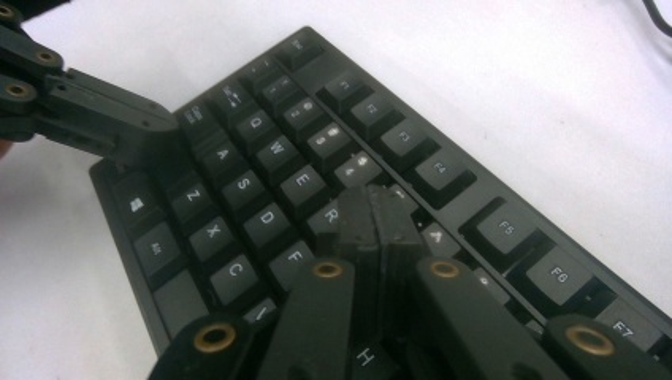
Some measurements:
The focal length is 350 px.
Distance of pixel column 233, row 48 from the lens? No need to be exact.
21 cm.
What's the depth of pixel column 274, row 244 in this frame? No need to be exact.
12 cm.
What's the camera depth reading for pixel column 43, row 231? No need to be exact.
16 cm.
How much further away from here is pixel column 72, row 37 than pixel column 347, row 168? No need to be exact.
11 cm.
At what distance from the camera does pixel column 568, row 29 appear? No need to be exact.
17 cm.
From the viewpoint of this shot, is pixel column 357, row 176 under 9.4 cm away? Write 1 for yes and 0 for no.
0
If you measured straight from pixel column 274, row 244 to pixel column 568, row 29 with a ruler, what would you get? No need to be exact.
18 cm.
